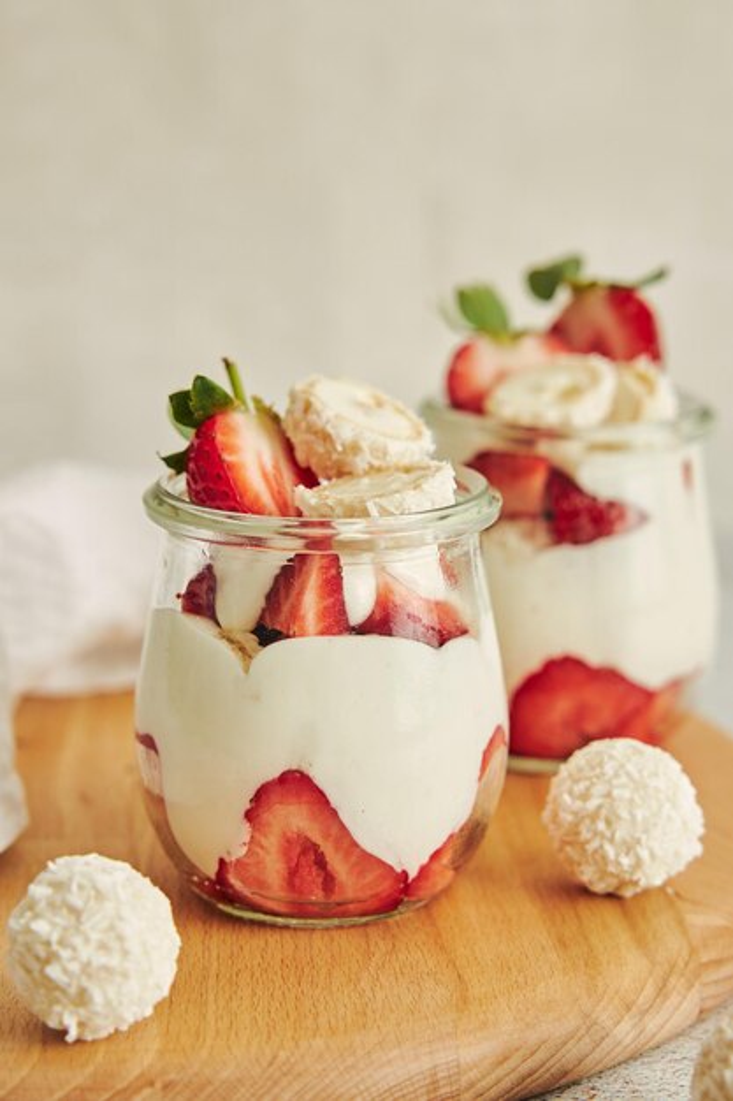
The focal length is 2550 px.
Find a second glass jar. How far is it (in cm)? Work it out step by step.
Pixel: (595, 574)
Edges: (580, 433), (609, 736)
Apparent size = sqrt((609 - 580)**2 + (736 - 433)**2) = 304 px
Actual size ~ 6.6 cm
Depth = focal length * actual size / apparent size = 2550 * 6.6 / 304 = 55.4 cm
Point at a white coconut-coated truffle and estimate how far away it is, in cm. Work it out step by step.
Pixel: (623, 816)
Edges: (565, 762), (681, 869)
Apparent size = sqrt((681 - 565)**2 + (869 - 762)**2) = 158 px
Actual size ~ 3.0 cm
Depth = focal length * actual size / apparent size = 2550 * 3.0 / 158 = 48.4 cm
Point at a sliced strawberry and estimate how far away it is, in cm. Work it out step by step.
Pixel: (306, 859)
Edges: (245, 816), (394, 908)
Apparent size = sqrt((394 - 245)**2 + (908 - 816)**2) = 175 px
Actual size ~ 3.2 cm
Depth = focal length * actual size / apparent size = 2550 * 3.2 / 175 = 46.6 cm
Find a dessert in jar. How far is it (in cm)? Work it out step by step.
Pixel: (320, 656)
Edges: (304, 382), (331, 920)
Apparent size = sqrt((331 - 304)**2 + (920 - 382)**2) = 539 px
Actual size ~ 9.8 cm
Depth = focal length * actual size / apparent size = 2550 * 9.8 / 539 = 46.4 cm
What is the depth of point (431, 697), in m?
0.464
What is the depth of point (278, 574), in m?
0.454
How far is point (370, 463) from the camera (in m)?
0.470
